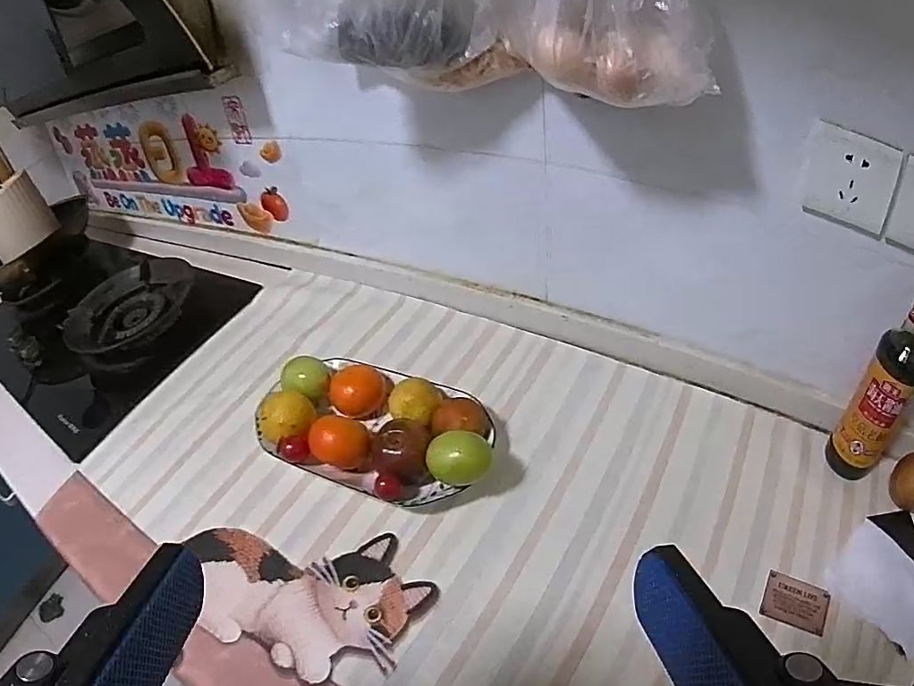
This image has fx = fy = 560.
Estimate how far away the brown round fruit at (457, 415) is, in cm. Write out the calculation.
True size ≈ 5.5 cm
Opposite edges: (432, 415), (487, 417)
Size in pixels = √((487 − 432)² + (417 − 415)²) = 55 px
Distance = focal length × true size / size in pixels = 560 × 5.5 / 55 = 56.0 cm
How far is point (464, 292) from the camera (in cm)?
72.0
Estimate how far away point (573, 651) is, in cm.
42.2
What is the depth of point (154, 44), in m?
0.550
